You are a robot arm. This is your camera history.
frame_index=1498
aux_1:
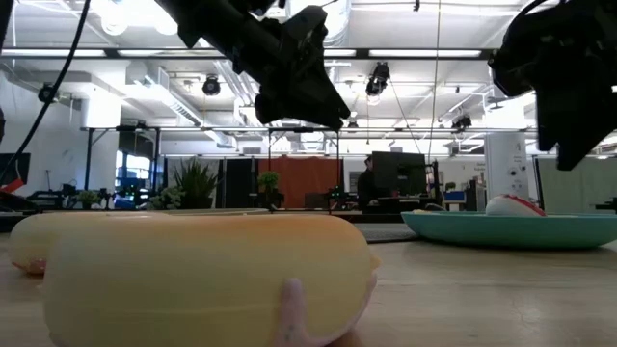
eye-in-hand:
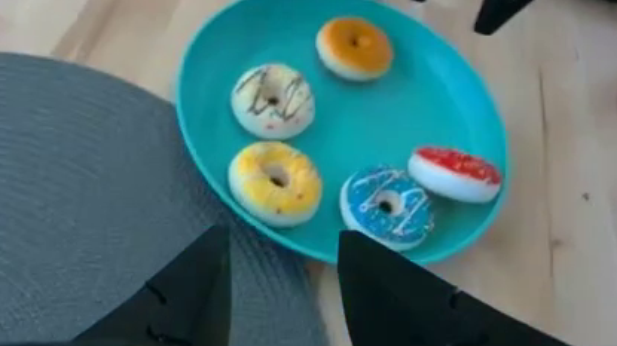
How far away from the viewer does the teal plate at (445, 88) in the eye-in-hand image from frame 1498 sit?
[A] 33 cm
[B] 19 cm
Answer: [A]
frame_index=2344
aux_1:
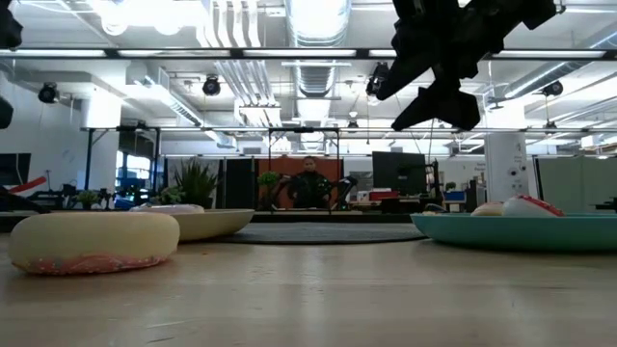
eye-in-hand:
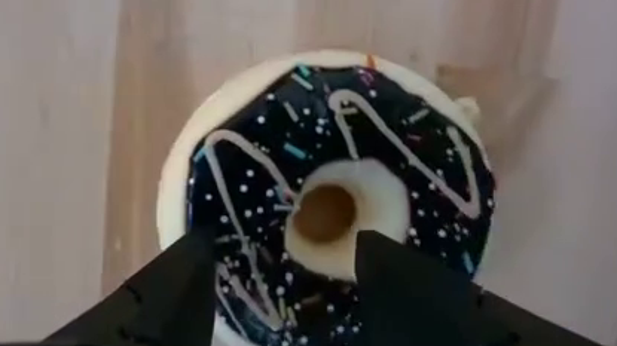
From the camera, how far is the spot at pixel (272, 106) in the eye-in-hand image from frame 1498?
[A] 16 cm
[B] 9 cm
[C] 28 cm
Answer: [C]
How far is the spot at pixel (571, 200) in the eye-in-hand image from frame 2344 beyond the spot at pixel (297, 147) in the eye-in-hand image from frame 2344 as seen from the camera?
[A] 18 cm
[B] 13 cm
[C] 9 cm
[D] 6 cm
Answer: [D]
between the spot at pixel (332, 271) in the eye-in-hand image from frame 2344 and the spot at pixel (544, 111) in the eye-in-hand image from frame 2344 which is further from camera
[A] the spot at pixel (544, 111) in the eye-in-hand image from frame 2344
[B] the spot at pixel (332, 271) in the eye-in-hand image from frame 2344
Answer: [A]
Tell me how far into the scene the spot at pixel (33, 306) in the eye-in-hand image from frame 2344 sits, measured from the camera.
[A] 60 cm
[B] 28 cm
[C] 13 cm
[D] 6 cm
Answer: [C]
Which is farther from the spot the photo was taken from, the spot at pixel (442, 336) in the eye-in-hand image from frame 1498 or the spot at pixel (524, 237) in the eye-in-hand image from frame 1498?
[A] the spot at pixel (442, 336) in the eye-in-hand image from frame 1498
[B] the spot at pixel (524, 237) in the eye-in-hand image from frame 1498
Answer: [B]
